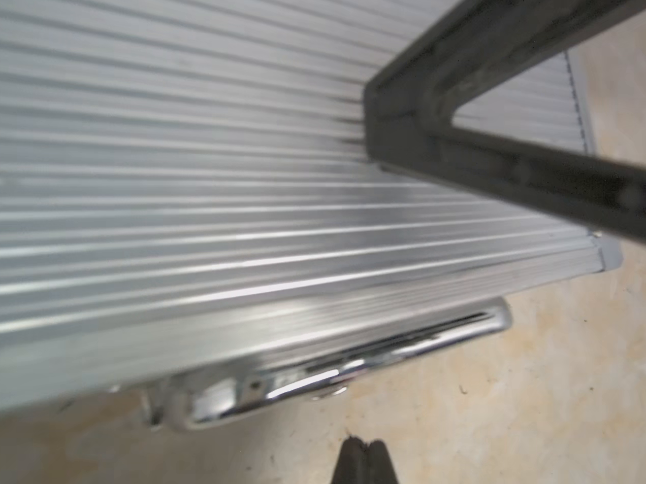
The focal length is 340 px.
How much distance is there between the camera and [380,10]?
0.306 feet

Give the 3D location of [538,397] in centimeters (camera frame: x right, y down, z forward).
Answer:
(11.6, 7.8, 17.3)

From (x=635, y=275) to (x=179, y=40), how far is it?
12.10 inches

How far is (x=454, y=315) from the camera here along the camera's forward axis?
0.287ft

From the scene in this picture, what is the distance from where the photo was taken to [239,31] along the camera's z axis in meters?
0.077

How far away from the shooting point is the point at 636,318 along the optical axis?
22.1cm

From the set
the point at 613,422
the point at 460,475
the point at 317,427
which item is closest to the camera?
the point at 317,427

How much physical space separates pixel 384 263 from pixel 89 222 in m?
0.058

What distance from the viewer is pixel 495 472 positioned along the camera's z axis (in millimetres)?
154

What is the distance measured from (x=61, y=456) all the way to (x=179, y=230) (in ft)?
0.248

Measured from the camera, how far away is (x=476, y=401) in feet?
0.510

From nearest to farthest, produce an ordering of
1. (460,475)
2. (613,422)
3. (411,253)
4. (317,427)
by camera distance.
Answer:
1. (411,253)
2. (317,427)
3. (460,475)
4. (613,422)

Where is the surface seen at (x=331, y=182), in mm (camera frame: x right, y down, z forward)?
(2, -13, 79)

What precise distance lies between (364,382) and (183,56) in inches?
4.53

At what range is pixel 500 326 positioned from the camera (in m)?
0.094

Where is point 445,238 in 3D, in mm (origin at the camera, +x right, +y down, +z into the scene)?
(32, -1, 87)

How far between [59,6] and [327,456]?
0.134 meters

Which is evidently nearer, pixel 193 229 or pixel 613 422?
pixel 193 229

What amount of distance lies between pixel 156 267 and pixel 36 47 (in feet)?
0.132

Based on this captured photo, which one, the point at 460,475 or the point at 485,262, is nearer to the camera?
the point at 485,262

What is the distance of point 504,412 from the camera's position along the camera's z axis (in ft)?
0.530

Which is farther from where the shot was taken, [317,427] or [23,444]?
[317,427]

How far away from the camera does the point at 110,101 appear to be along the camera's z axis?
65mm
